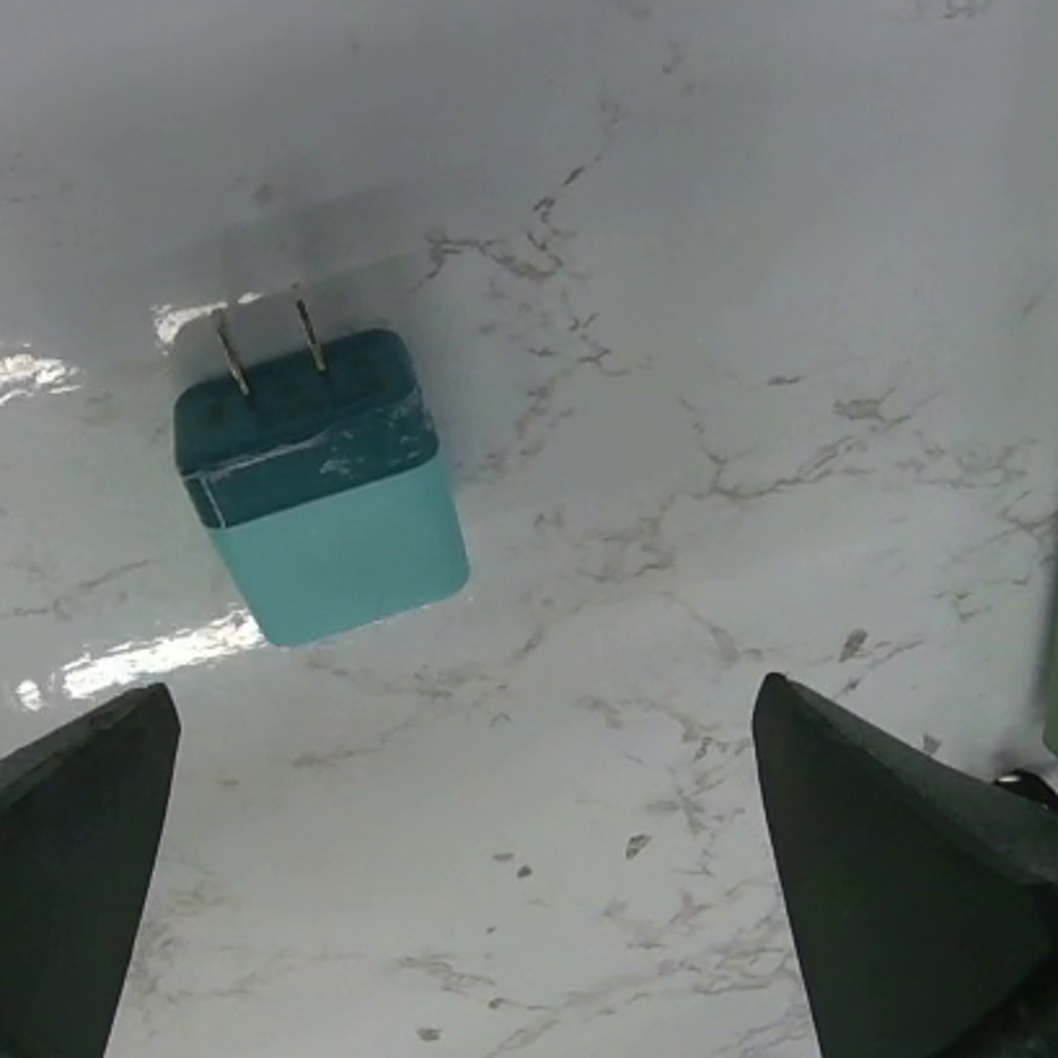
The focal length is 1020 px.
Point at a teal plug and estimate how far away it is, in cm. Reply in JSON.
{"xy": [309, 453], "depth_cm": 15.9}
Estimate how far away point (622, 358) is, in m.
0.193
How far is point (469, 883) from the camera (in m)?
0.287
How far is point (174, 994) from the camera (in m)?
0.288
